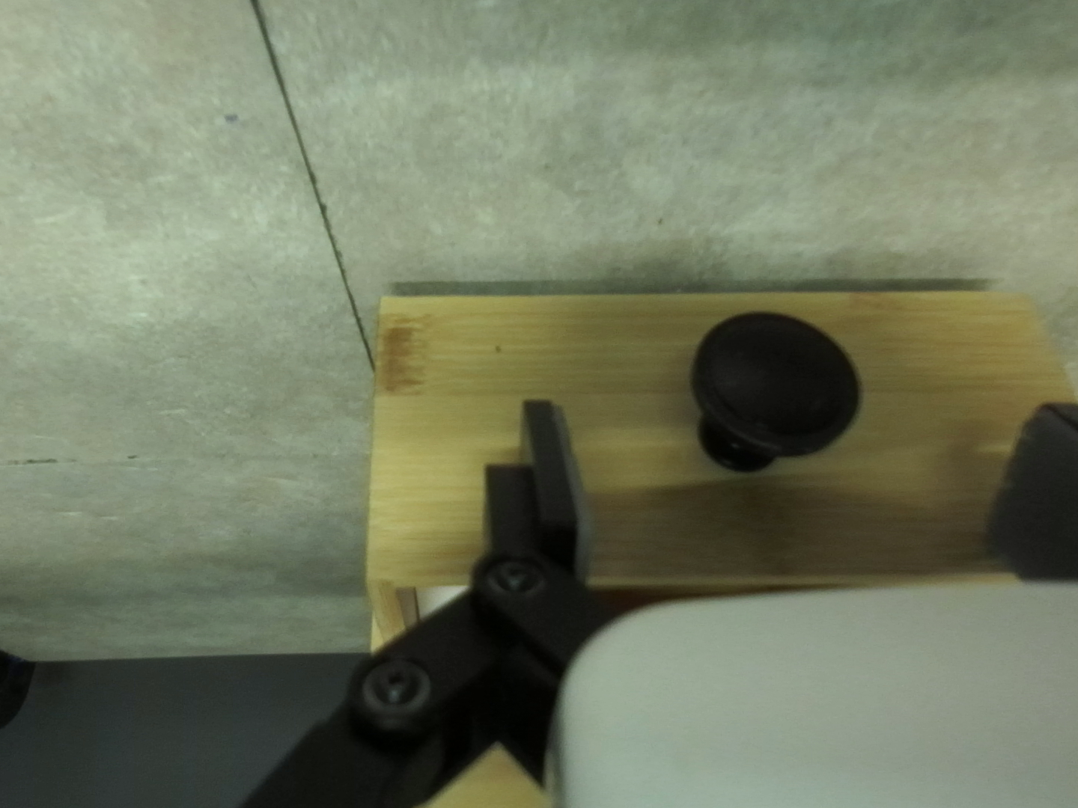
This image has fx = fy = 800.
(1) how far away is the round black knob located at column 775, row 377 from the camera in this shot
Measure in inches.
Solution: 6.3 in.
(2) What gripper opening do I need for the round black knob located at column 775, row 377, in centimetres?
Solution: 3.1 cm.
